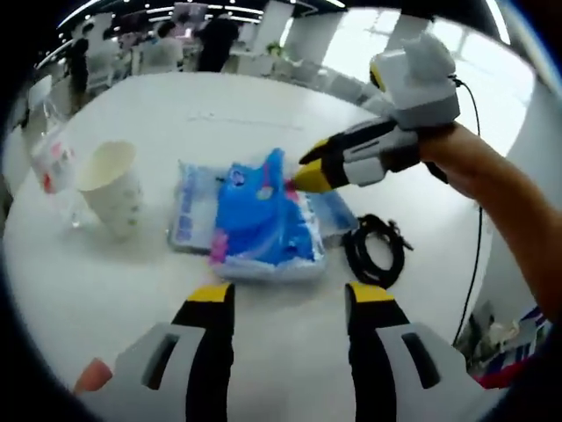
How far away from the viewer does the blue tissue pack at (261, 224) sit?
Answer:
156 mm
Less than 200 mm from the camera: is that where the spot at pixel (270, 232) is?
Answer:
yes
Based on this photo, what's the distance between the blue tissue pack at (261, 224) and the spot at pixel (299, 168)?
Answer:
181 mm
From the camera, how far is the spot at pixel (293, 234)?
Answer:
166 mm
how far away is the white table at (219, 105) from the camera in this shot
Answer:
406 mm
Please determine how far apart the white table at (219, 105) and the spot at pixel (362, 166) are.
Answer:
417 mm
